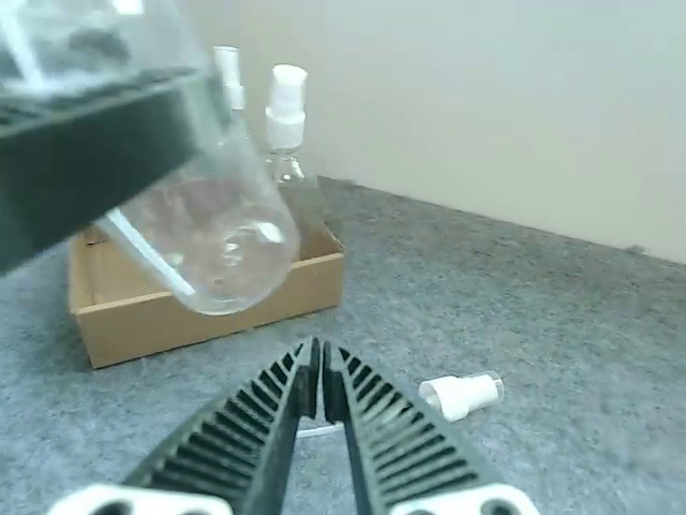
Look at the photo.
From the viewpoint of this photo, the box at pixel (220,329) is 11 in away.
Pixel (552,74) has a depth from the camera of 15 in.
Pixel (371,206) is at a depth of 18 in.
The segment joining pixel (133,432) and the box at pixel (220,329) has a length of 3 in.
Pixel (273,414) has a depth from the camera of 4 in.
